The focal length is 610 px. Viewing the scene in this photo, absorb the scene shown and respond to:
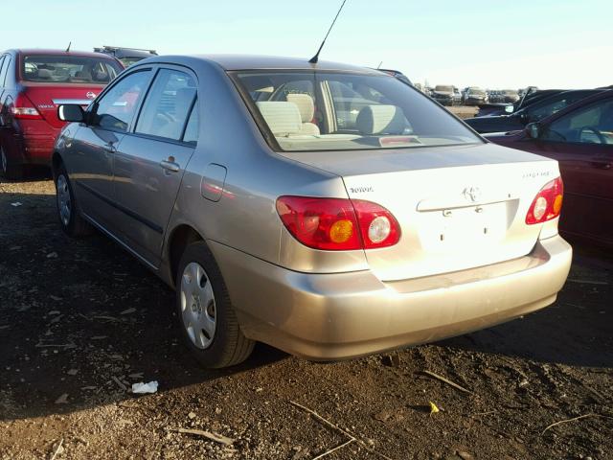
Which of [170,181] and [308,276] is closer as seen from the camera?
[308,276]

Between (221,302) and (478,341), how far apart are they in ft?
5.39

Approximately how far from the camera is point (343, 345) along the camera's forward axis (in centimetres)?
248

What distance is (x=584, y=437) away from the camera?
2699 mm

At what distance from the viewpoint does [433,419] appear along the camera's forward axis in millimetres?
2816

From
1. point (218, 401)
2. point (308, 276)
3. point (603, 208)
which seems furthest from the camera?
point (603, 208)

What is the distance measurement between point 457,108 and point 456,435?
3010 cm

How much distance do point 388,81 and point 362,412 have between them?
2.08 metres

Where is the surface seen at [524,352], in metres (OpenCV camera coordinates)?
(1.26, 0.71, 3.51)

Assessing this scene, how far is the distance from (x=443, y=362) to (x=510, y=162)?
1.18 metres

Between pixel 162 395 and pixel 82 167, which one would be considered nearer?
pixel 162 395

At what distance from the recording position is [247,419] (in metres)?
2.78

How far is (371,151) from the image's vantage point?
2.87 m

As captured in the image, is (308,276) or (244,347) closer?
(308,276)

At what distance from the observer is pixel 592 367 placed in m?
3.34

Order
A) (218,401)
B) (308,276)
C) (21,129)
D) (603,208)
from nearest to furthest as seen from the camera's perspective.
(308,276), (218,401), (603,208), (21,129)

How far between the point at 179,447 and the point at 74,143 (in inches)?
129

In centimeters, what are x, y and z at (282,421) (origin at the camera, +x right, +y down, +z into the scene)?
(-11, 87, 277)

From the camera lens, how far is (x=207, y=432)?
105 inches

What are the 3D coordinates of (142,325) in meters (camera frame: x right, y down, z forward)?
(-1.01, 0.59, 3.74)

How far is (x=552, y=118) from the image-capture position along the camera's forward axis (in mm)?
5371

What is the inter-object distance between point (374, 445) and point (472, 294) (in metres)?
0.78

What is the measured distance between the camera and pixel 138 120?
401 cm
